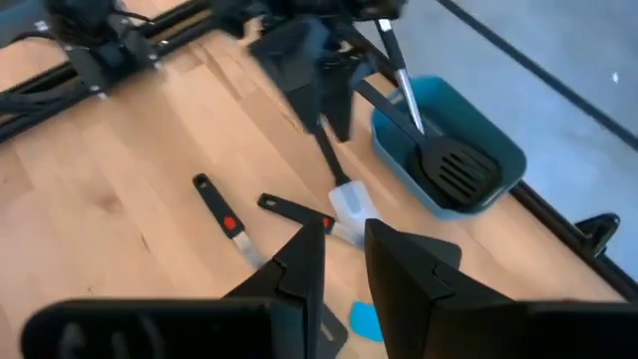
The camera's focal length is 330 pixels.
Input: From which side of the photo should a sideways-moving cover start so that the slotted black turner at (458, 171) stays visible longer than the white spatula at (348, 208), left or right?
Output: left
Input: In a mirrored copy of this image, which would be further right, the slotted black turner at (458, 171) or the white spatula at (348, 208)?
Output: the white spatula
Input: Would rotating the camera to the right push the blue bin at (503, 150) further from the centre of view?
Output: no
